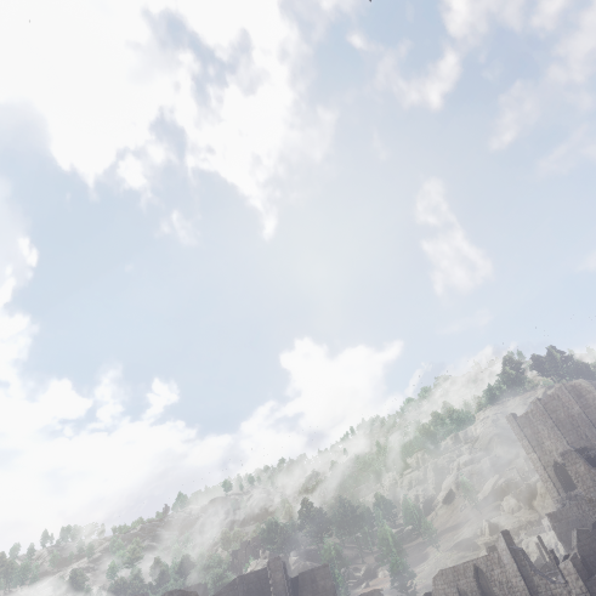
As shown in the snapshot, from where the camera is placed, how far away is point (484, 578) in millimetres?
37460

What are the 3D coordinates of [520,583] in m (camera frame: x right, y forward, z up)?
(20.76, 33.70, -26.49)

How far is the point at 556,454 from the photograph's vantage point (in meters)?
49.9

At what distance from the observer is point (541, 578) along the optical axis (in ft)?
106

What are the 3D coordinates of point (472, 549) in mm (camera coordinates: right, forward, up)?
(34662, 72170, -49333)

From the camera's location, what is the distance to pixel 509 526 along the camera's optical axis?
69748 millimetres

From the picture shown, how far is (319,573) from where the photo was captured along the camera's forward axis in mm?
50360

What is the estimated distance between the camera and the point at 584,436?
47073 millimetres

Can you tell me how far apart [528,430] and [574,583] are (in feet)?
87.6

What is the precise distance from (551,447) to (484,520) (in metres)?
34.1

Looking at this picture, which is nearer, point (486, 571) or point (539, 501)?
point (486, 571)

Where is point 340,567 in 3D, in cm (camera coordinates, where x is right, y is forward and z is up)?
(882, 7377, -5248)

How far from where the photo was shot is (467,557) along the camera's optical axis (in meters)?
69.3

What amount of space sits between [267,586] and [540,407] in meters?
43.1

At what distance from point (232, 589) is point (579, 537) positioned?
1525 inches

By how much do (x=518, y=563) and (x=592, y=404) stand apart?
945 inches

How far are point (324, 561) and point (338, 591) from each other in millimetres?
14538

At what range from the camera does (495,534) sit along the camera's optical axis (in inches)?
2774

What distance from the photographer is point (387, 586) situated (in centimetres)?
7524
